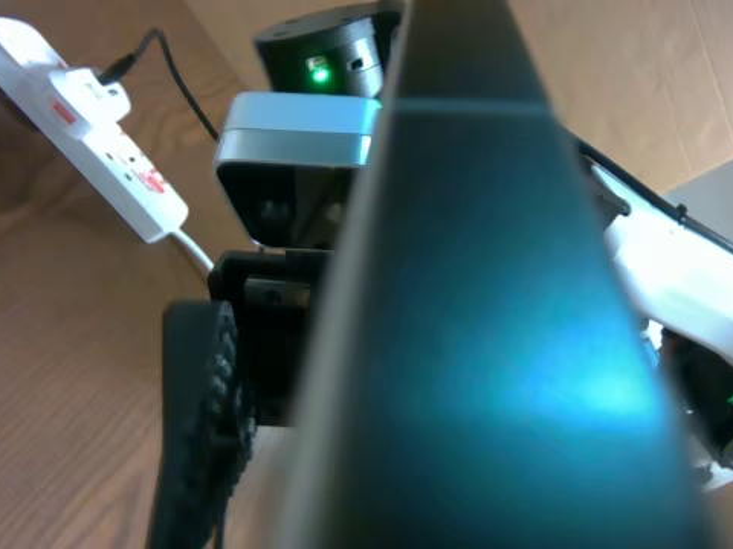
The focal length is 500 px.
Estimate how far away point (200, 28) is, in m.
0.772
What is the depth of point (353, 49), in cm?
18.8
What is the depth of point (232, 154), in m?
0.129
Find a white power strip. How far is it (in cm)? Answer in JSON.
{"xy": [77, 107], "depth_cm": 39.5}
